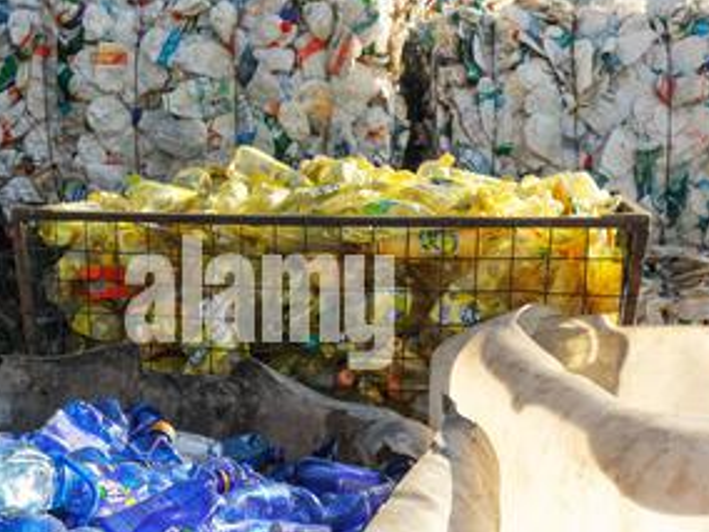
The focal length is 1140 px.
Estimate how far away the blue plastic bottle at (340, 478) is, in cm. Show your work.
Opposite edges: (292, 473), (388, 484)
Actual size ≈ 22.2 cm
Size in the image = √((388 - 292)² + (484 - 473)²) = 97 px
Distance from the camera = focal length × actual size / size in the image = 1140 × 22.2 / 97 = 260.9 cm
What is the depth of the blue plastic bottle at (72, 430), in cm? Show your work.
Opposite edges: (29, 434), (129, 433)
Actual size ≈ 24.0 cm
Size in the image = √((129 - 29)² + (434 - 433)²) = 100 px
Distance from the camera = focal length × actual size / size in the image = 1140 × 24.0 / 100 = 273.6 cm
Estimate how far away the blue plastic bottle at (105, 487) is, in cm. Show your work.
Opposite edges: (56, 482), (169, 482)
Actual size ≈ 23.5 cm
Size in the image = 169 - 56 = 113 px
Distance from the camera = focal length × actual size / size in the image = 1140 × 23.5 / 113 = 237.1 cm
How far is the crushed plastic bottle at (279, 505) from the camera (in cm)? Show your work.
Opposite edges: (220, 505), (324, 510)
Actual size ≈ 21.8 cm
Size in the image = √((324 - 220)² + (510 - 505)²) = 104 px
Distance from the camera = focal length × actual size / size in the image = 1140 × 21.8 / 104 = 239.0 cm
